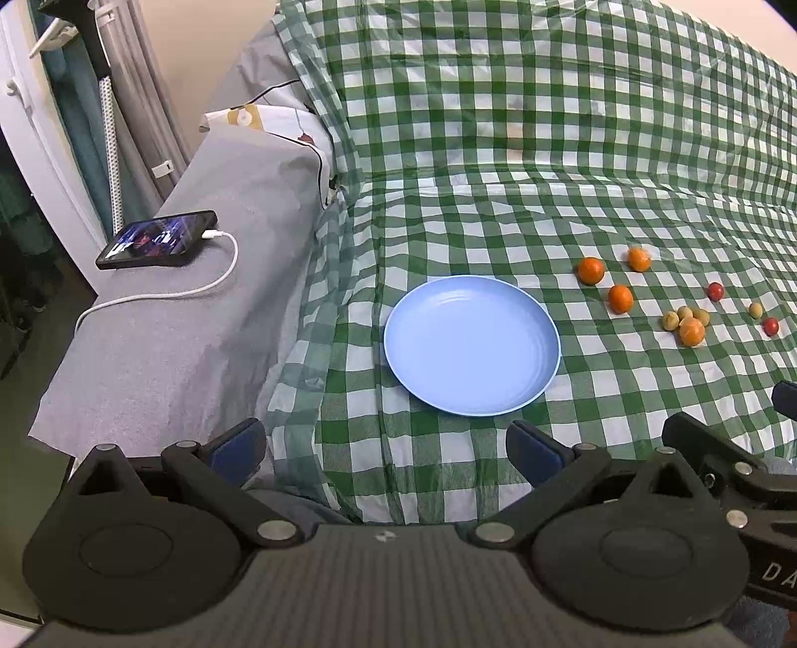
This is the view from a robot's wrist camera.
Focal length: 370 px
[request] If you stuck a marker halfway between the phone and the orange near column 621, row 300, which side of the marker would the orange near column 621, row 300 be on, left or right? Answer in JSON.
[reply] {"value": "right"}
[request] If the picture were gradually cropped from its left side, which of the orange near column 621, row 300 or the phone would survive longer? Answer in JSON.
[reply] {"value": "the orange"}
